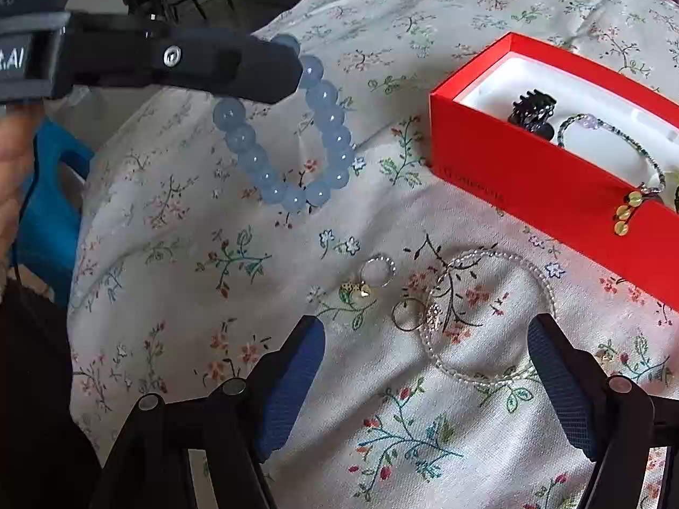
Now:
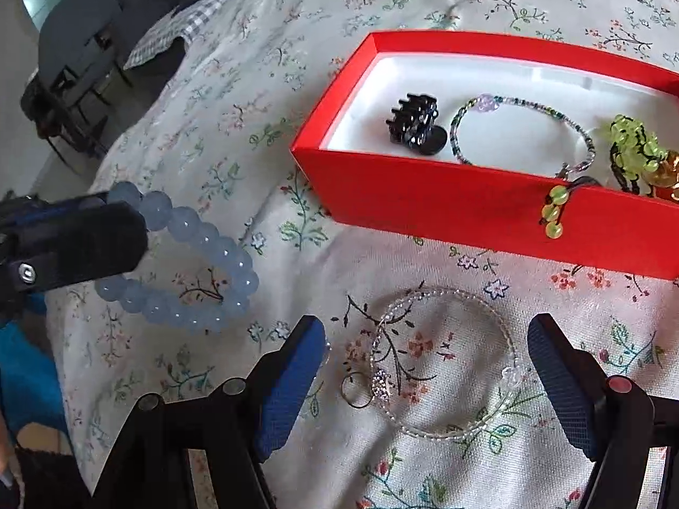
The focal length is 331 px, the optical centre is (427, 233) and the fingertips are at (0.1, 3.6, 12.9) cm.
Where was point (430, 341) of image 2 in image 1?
[487, 294]
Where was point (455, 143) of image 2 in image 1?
[561, 140]
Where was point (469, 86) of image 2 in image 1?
[579, 104]
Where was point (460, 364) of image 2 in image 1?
[505, 322]
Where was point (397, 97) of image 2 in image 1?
[523, 89]
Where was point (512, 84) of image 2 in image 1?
[613, 115]
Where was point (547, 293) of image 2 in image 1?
[593, 289]
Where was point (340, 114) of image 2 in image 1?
[472, 85]
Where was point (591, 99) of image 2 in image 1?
[671, 150]
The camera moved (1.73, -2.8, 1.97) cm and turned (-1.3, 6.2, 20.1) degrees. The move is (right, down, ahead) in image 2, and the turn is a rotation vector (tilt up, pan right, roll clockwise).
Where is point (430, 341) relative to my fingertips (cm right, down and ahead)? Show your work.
Match in image 1: (487, 294)
Lens distortion: small
Corrected for the turn = (487, 294) rotated by (1.3, -6.2, -20.1) degrees = (467, 268)
Disparity in y = 268 - 341 = -73 px
Pixels from centre = 268 - 233 = 35 px
Depth = (focal length · move down - pixels from centre · move ahead) / disparity = (331 · (-2.8) - 35 · 1.97) / (-73) = (-926.8 - 68.95) / (-73) = -995.75 / (-73) = 13.6 cm
Right of the camera ≈ 0.1 cm
Down from the camera ≈ 4.6 cm
Offset = (right, down, depth) - fingertips = (0.1, 4.6, 13.6) - (0.1, 3.6, 12.9) = (0.0, 1.0, 0.7) cm
Between the fingers? maybe
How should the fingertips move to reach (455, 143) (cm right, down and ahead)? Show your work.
Match in image 1: (561, 140)
Lens distortion: too large to triangulate
Estimated depth ≈ 13.1 cm
Right of the camera ≈ 1.2 cm
Down from the camera ≈ -3.7 cm
Offset = (right, down, depth) - fingertips = (1.2, -3.7, 13.1) - (0.1, 3.6, 12.9) = (1.1, -7.3, 0.2) cm
Between the fingers? no
